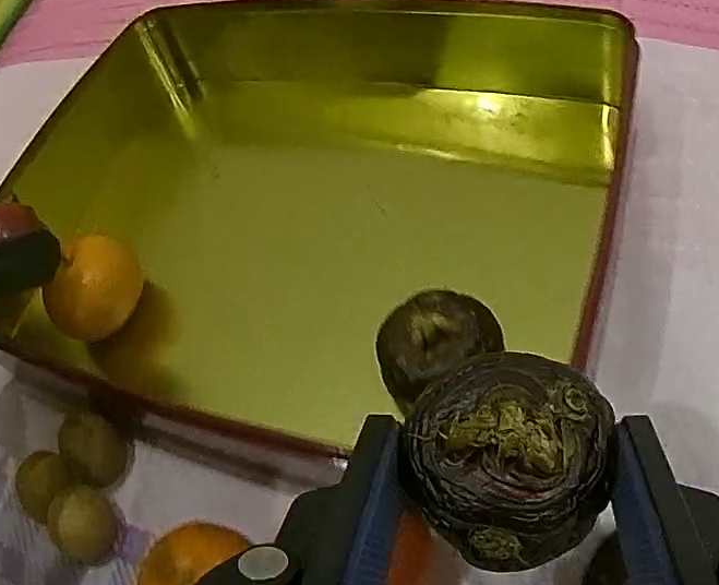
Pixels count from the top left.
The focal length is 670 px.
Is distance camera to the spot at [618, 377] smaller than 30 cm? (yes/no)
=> yes
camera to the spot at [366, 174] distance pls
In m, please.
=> approximately 0.269 m
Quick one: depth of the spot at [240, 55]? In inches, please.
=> approximately 12.1 in
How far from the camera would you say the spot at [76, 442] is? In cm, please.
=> approximately 21.1 cm
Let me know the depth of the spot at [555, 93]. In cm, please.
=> approximately 25.8 cm
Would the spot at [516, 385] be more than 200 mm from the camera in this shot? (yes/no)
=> no
